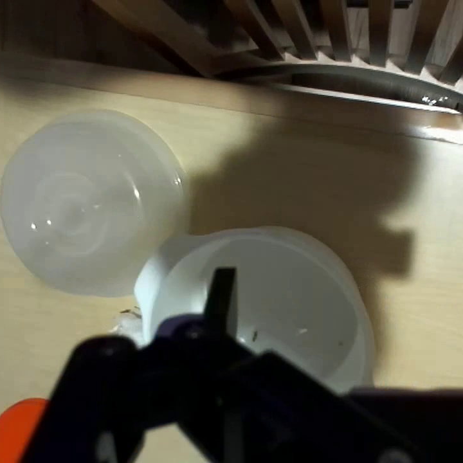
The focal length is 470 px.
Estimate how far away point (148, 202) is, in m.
0.459
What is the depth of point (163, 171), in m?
0.467
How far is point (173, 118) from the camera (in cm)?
47.2
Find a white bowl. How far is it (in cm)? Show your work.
Pixel: (92, 195)
Opposite edges: (31, 270), (152, 131)
Span in the image = sqrt((152 - 31)**2 + (270 - 131)**2) = 184 px
Actual span ~ 18.7 cm
Depth = focal length * actual span / span in the image = 470 * 18.7 / 184 = 47.8 cm
